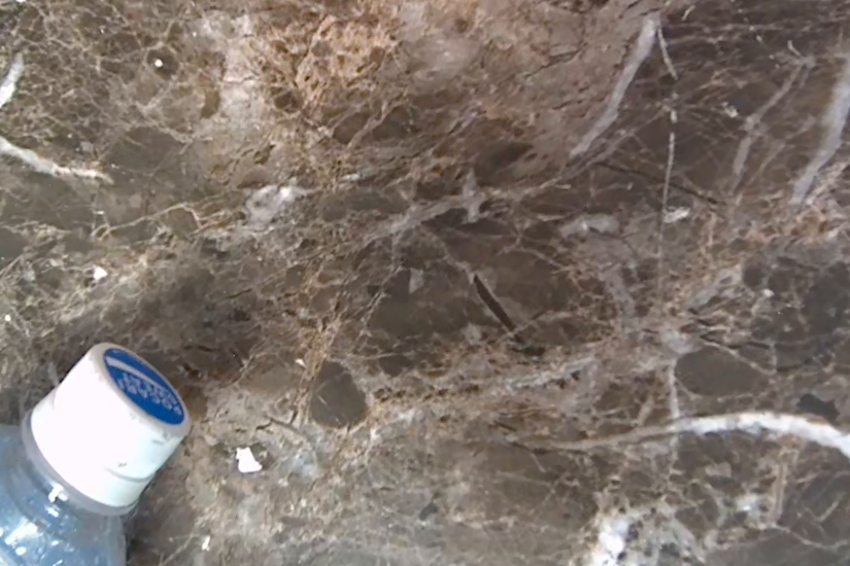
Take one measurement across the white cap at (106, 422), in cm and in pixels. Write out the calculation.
Physical size ≈ 2.9 cm
Edges: (62, 381), (157, 471)
Size in pixels = √((157 − 62)² + (471 − 381)²) = 131 px
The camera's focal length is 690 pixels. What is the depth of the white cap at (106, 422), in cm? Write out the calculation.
Distance from the camera = focal length × physical size ÷ size in pixels = 690 × 2.9 ÷ 131 = 15.3 cm
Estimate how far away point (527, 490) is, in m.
0.181
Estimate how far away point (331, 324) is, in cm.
19.4
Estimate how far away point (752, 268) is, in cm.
17.8
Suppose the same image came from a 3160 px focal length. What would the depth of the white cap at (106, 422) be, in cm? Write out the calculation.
Distance from the camera = focal length × physical size ÷ size in pixels = 3160 × 2.9 ÷ 131 = 70.0 cm
